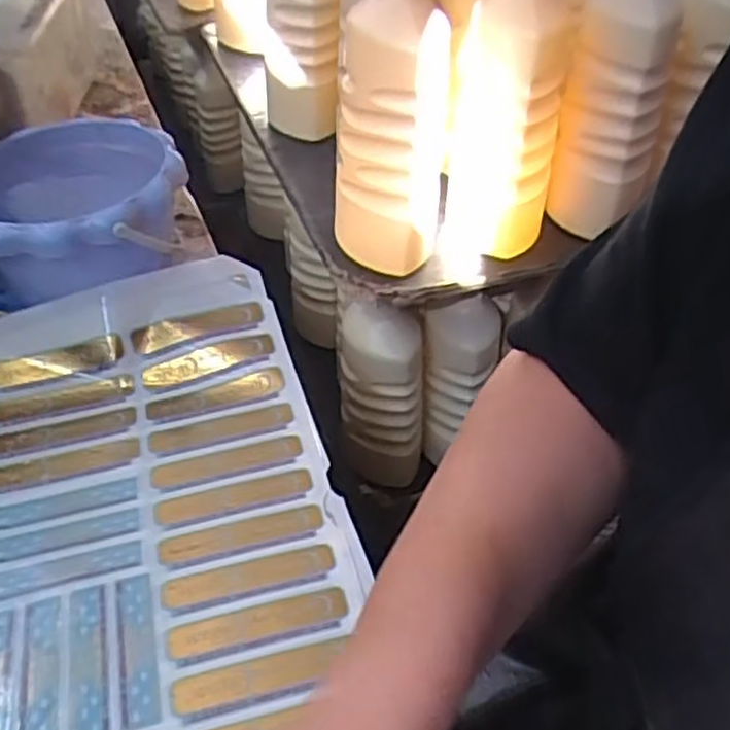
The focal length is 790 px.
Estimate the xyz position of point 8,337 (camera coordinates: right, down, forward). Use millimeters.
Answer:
(-245, -19, 544)

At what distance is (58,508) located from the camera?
18.61 inches

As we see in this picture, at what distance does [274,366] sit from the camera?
54.0 centimetres

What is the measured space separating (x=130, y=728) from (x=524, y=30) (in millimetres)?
473

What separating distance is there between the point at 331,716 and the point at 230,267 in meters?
0.370

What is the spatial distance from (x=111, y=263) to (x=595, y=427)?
0.339m

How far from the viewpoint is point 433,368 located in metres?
0.732

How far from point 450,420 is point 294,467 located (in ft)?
1.003

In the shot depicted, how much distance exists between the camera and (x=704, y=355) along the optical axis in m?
0.272

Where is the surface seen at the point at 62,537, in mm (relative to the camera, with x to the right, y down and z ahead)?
(-176, 101, 457)

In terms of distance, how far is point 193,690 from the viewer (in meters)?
0.384

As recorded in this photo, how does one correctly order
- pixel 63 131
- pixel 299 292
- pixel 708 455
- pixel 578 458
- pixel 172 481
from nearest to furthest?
pixel 708 455
pixel 578 458
pixel 172 481
pixel 63 131
pixel 299 292

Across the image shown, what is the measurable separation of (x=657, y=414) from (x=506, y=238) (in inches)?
12.71

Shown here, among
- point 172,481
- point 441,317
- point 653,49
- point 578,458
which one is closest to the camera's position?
point 578,458

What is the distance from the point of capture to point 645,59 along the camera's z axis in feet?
1.758

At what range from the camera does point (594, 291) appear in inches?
13.92

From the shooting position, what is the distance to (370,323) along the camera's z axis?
684 millimetres

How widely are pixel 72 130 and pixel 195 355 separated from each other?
201 millimetres

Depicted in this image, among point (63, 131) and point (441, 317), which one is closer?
point (63, 131)

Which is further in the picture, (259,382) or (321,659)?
(259,382)

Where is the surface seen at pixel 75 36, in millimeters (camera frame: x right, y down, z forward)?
(-311, -352, 854)

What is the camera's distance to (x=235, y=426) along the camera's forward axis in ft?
1.691

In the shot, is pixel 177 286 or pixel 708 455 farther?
pixel 177 286
